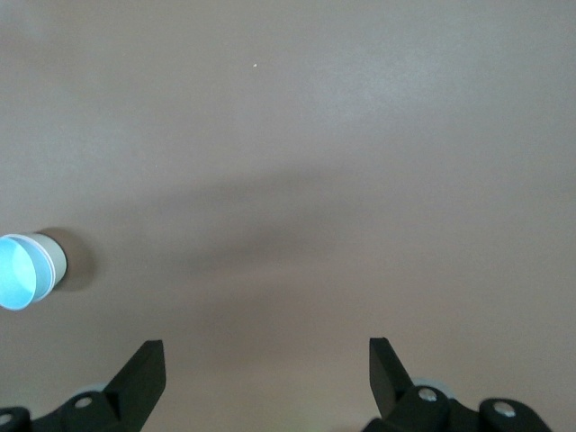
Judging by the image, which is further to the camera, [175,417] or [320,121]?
[175,417]

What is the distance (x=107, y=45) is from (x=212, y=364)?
22.27 inches

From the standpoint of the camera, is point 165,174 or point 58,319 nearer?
point 165,174

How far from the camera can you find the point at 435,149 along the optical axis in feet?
1.693

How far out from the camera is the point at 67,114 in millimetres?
558

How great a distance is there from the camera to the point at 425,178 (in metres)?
0.527

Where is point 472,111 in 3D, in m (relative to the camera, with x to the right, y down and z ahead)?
(0.263, -0.153, 0.498)

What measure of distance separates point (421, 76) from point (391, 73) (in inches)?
1.70

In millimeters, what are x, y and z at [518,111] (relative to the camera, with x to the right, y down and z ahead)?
(326, -152, 492)

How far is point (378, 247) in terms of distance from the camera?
0.561m

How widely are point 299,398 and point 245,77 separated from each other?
56.8 centimetres

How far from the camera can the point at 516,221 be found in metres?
0.530

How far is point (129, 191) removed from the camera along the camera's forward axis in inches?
22.84

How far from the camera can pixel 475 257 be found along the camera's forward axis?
0.550m

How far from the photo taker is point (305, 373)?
2.076ft

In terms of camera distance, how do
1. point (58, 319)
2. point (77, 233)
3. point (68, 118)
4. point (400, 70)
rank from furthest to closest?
point (58, 319) → point (77, 233) → point (68, 118) → point (400, 70)

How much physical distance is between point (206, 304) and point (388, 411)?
540mm
